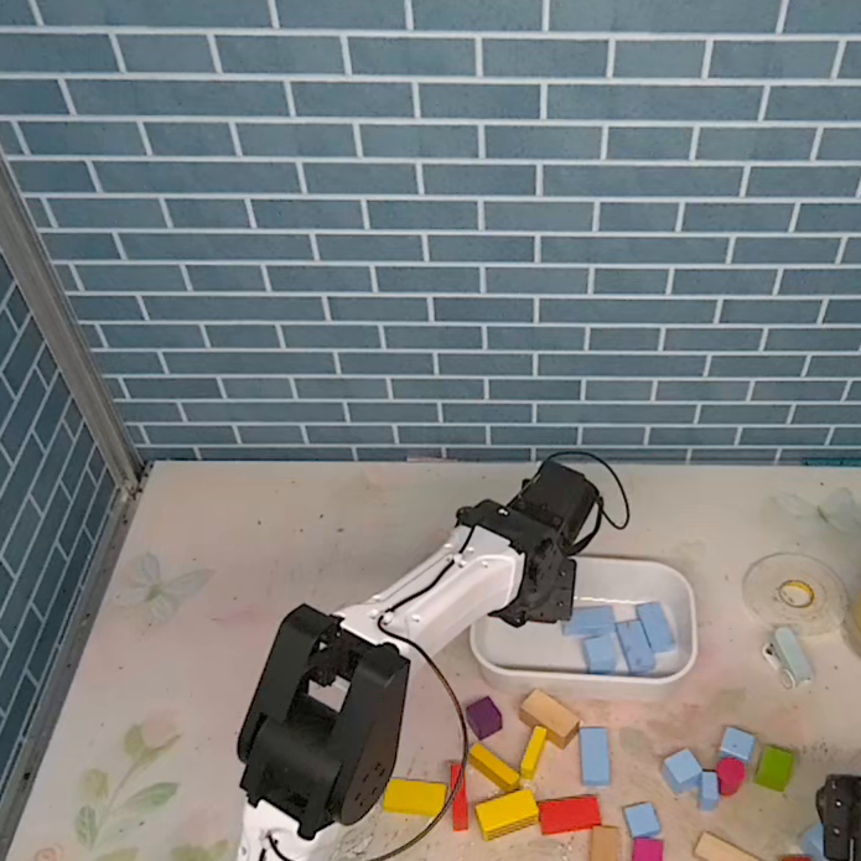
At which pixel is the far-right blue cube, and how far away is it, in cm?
(602, 653), 102.9 cm
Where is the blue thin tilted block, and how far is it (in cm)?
(639, 657), 103.1 cm
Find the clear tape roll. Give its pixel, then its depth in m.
(795, 592), 1.102 m
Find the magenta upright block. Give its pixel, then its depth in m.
(646, 857), 0.892 m
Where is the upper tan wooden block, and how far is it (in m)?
(541, 710), 0.977 m
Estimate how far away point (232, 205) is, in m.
0.978
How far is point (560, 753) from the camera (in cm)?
96.1
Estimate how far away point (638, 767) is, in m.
0.956
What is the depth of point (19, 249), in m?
0.986
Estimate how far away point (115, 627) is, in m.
1.076
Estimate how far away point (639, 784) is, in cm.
94.6
